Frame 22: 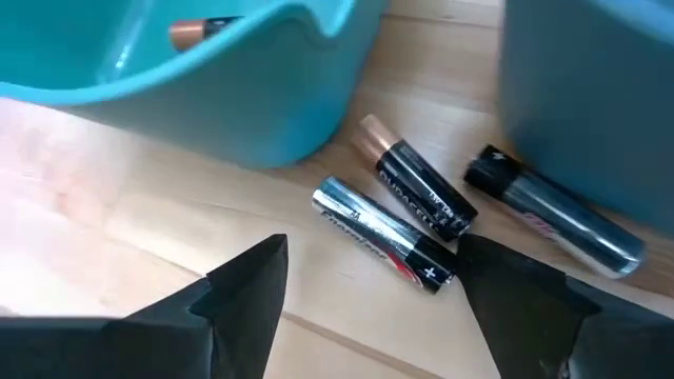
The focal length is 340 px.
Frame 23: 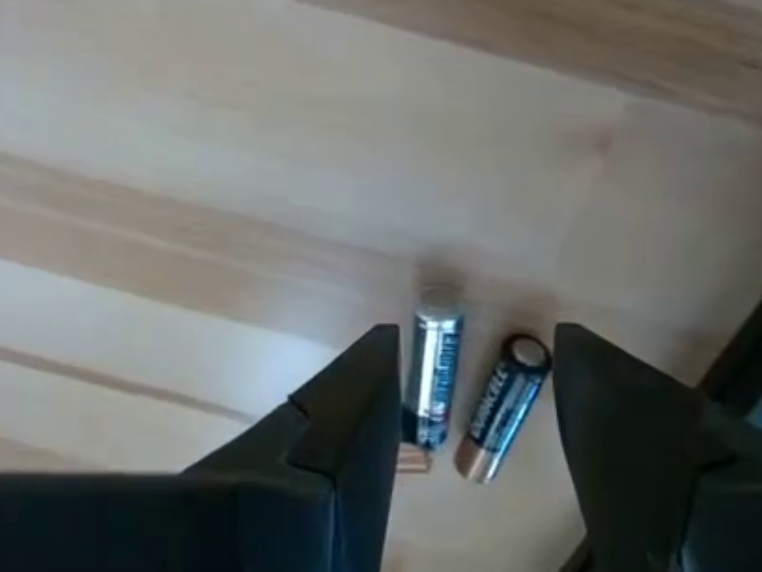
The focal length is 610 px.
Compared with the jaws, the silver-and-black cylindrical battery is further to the right in the image.
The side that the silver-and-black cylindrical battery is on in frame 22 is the right.
